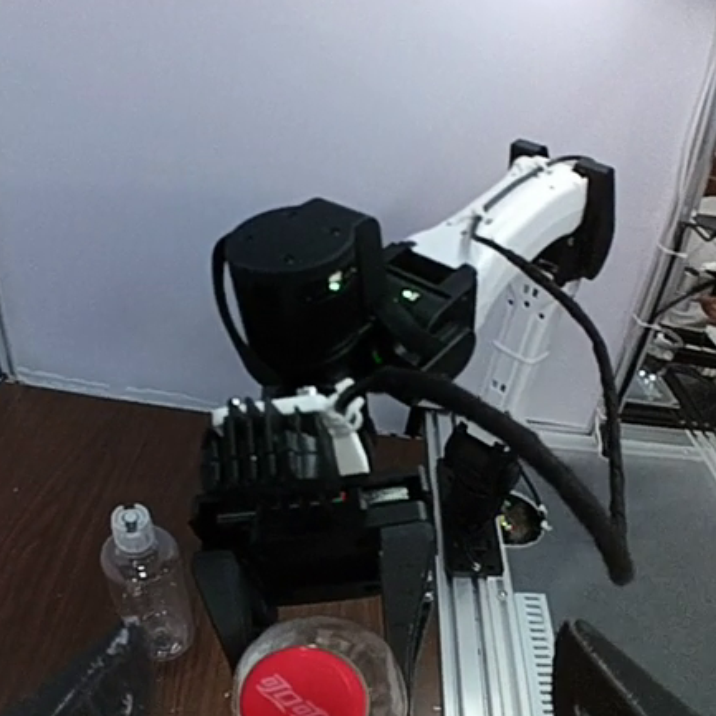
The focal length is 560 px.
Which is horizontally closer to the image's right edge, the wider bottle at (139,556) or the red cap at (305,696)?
the red cap
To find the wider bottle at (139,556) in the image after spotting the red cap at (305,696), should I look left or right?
left
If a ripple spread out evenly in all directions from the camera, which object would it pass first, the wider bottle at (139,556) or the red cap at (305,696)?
the red cap
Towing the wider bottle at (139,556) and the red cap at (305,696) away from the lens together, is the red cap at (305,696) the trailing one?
yes
